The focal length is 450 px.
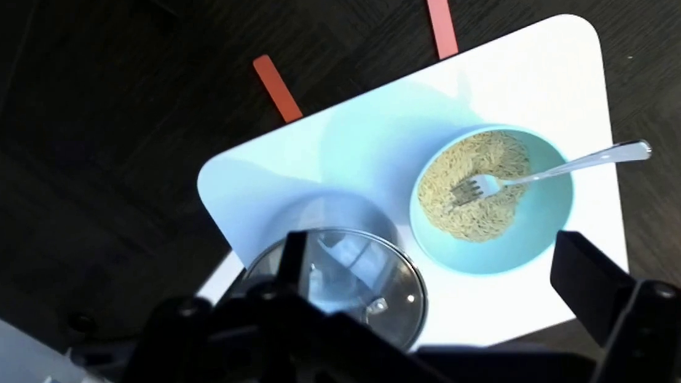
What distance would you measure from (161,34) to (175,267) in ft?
1.997

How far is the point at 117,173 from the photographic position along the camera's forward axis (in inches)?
43.97

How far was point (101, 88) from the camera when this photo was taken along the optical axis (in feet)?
3.369

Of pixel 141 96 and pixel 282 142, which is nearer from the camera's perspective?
pixel 282 142

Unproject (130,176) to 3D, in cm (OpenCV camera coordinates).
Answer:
(-51.9, -3.8, 112.1)

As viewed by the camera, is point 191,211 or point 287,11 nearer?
point 287,11

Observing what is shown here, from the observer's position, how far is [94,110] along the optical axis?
1.049 metres

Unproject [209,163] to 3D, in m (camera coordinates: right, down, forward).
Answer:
(-0.132, -0.028, 0.455)

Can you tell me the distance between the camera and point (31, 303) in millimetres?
1276

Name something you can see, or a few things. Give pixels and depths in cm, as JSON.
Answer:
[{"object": "metal fork", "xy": [568, 168], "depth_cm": 37.5}, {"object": "blue bowl", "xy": [535, 227], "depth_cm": 44.7}]

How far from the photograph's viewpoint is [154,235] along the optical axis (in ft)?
3.920

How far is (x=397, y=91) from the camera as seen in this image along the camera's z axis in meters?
0.438

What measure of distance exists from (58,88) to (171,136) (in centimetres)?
25.9

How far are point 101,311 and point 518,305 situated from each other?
119.7cm

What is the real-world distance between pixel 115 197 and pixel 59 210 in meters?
0.150

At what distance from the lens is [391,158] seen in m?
0.466

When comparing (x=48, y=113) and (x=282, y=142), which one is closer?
(x=282, y=142)

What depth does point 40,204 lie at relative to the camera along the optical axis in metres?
1.147
